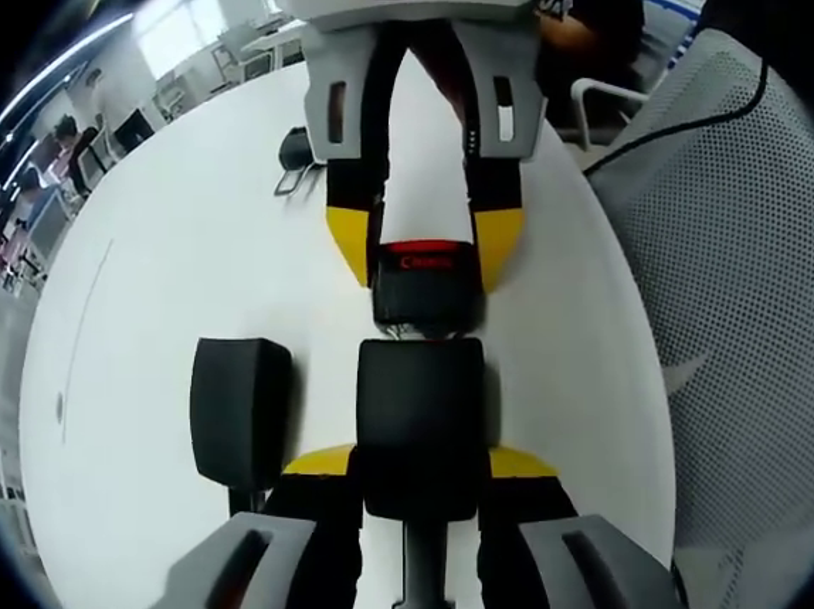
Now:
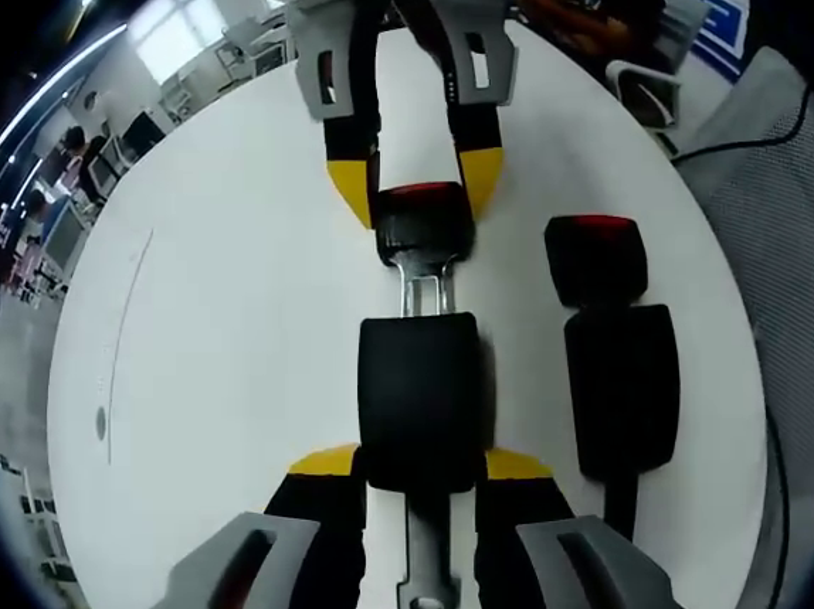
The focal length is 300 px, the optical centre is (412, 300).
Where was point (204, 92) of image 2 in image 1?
[198, 92]
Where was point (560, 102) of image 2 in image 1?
hidden
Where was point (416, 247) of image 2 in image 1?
moved
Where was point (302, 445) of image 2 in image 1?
[173, 425]
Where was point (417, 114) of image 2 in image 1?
hidden
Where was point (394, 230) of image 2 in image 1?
moved
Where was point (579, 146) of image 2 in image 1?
hidden
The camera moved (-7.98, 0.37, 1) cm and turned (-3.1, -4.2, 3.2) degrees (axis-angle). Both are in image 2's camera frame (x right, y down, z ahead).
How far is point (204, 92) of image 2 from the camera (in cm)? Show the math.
Match in image 1: (198, 92)
Lens distortion: too large to triangulate
Depth by eye ≈ 214.8 cm
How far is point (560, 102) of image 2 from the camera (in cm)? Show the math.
Match in image 1: hidden, so can't triangulate
Depth by eye ≈ 20.8 cm
